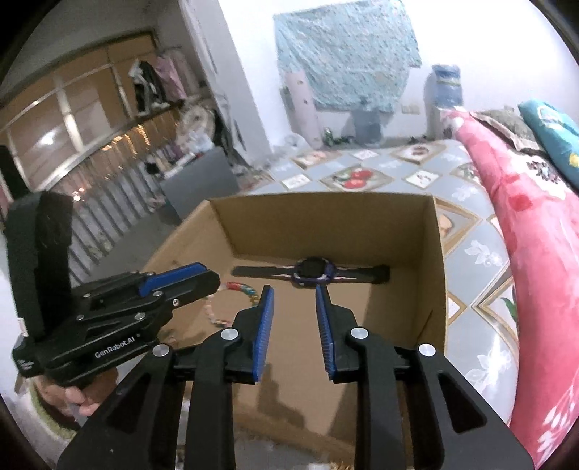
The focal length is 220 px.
Does the surface at [360, 329] fall at a range of less than 0.1 metres from the camera?
Answer:
yes
Is the surface at [383, 275] nearer the camera than the surface at [363, 115], or is it the reverse?
Answer:
the surface at [383, 275]
Does the gap between the lens and the surface at [215, 169] exceed 3.6 metres?
Answer:
no
Depth of the surface at [267, 152] from the viewer?
Answer:
1.859 metres
